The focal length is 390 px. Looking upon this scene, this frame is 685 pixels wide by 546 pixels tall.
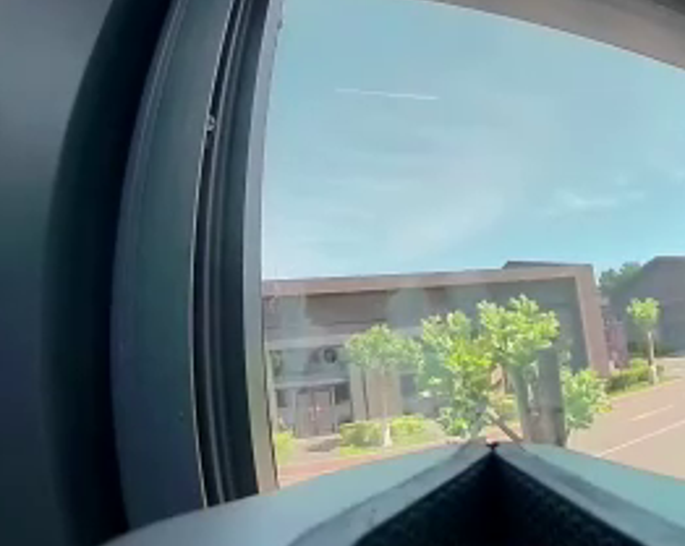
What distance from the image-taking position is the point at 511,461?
0.287ft

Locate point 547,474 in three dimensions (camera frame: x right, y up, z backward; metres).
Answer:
(0.044, -0.048, -0.077)

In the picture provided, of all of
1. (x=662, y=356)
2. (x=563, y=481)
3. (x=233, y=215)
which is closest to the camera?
(x=563, y=481)

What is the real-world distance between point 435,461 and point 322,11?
1.572 feet

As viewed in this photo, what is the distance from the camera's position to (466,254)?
0.401m

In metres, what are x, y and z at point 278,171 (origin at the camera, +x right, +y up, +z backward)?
(-0.066, 0.101, -0.404)

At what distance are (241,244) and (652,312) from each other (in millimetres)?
471

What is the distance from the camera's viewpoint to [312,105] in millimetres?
411

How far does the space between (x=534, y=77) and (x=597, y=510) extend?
1.656ft

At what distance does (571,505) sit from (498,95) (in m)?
0.461

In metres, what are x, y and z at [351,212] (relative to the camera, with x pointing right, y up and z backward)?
(0.008, 0.060, -0.403)

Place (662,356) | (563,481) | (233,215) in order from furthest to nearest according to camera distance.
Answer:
(662,356) → (233,215) → (563,481)

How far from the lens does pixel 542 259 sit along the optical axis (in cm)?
40.2

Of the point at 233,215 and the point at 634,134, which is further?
the point at 634,134

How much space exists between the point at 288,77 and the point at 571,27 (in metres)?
0.389

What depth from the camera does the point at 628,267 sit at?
0.397 metres

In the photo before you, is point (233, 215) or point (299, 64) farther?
point (299, 64)

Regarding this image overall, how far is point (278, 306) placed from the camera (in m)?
0.390

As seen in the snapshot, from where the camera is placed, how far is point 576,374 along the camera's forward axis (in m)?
0.388

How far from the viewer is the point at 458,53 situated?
16.54 inches

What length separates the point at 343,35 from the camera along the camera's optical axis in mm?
418

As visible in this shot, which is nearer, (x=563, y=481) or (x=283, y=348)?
(x=563, y=481)

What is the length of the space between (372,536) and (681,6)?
32.36 inches
